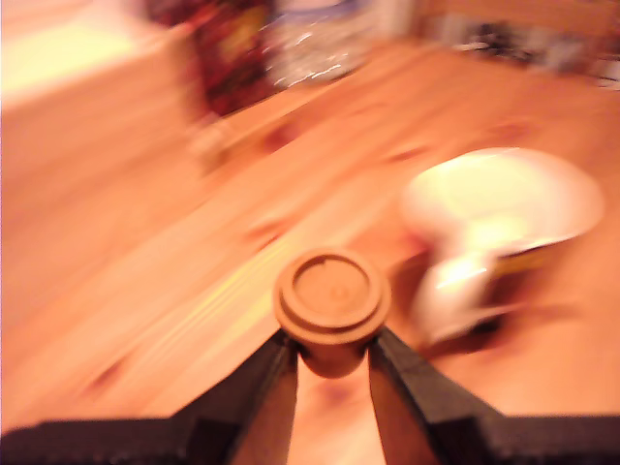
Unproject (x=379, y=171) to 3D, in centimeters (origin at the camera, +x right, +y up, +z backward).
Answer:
(5.9, 5.8, -39.1)

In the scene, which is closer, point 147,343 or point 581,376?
point 581,376

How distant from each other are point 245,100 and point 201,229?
0.196 m

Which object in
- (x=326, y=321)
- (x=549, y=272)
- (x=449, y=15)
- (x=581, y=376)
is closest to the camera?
(x=326, y=321)

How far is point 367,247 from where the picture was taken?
1.054 ft

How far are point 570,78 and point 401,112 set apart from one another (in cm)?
21.2

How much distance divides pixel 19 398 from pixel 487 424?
278mm

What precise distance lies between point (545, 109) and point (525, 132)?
0.055 metres

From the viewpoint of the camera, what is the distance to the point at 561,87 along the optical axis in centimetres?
49.0

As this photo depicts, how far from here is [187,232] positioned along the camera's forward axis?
0.342m

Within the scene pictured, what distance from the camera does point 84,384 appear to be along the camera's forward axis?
25.3cm

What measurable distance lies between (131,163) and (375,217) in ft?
0.598

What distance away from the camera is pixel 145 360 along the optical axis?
262mm

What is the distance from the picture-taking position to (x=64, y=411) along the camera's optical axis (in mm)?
242

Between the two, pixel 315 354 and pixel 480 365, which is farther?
pixel 480 365

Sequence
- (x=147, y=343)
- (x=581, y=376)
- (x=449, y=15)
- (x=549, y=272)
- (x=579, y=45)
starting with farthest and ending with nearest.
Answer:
(x=449, y=15)
(x=579, y=45)
(x=549, y=272)
(x=147, y=343)
(x=581, y=376)

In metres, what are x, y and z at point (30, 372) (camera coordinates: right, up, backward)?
(-0.167, -0.081, -0.259)

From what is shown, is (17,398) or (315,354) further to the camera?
(17,398)

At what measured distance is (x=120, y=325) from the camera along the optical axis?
0.281 m

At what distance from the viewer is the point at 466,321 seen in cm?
25.5

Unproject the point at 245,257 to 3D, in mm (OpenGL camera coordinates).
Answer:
(-49, -15, -321)

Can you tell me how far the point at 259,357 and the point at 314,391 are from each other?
153mm

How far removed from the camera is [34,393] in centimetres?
24.9
